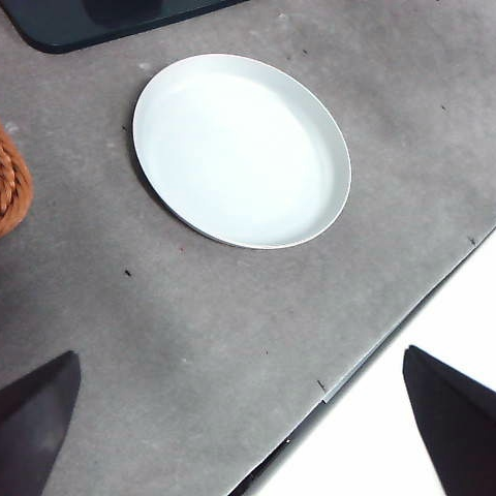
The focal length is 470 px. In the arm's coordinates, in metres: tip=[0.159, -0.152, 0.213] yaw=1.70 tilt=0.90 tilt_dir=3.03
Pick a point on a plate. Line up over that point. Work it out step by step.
Plate: pixel (241, 149)
Going straight down, the gripper lands at: (156, 449)
Error right in the image ~ 0.050 m
Error up in the image ~ 0.233 m
Image right, in the arm's axes = (cos(yaw), sin(yaw)) = (cos(1.70), sin(1.70)) = (-0.129, 0.992)
Image up, in the arm's axes = (-sin(yaw), cos(yaw)) = (-0.992, -0.129)
Move = error right * image right + error up * image up = 0.050 * (-0.129, 0.992) + 0.233 * (-0.992, -0.129) = (-0.238, 0.020) m
Target = tip + move = (0.159, -0.152) + (-0.238, 0.020) = (-0.079, -0.132) m
Length of the move = sqrt((-0.238)**2 + 0.020**2) = 0.239 m
Lined up to begin with (within 0.02 m)? 0.239 >= 0.02, so no
